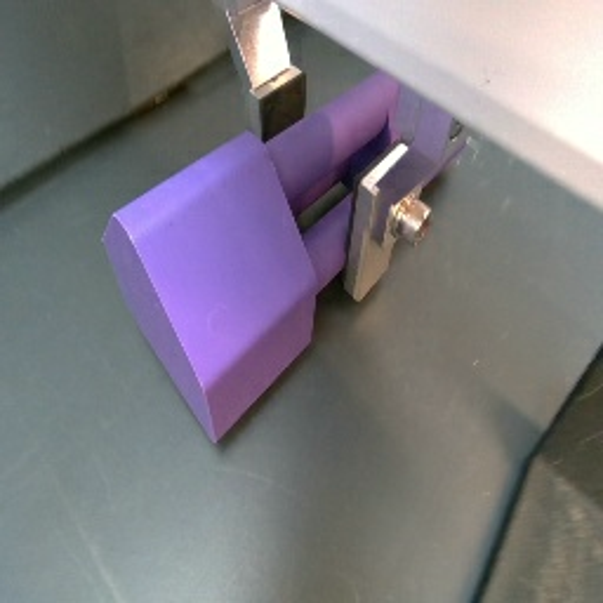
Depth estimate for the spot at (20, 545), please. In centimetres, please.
approx. 10.3 centimetres

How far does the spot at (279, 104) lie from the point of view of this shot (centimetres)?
approx. 14.4 centimetres

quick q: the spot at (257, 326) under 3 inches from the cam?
no

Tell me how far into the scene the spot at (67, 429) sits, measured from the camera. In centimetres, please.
approx. 11.8 centimetres

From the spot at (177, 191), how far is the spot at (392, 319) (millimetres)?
approx. 84 millimetres

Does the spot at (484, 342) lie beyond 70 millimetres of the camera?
yes

